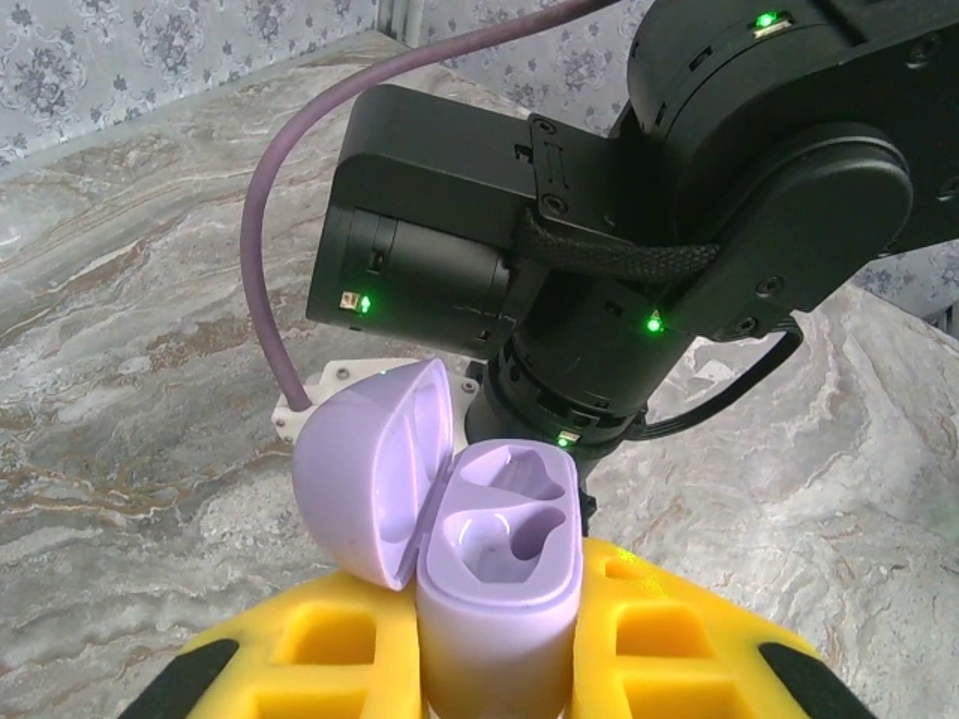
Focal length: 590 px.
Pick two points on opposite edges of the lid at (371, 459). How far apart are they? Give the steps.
Real span ≈ 2.7 cm
Edge pixels: (334, 560), (406, 366)
Span in the image = √((406 − 334)² + (560 − 366)²) = 207 px
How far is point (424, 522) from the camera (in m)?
0.08
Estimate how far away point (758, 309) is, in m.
0.15
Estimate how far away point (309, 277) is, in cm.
42.3
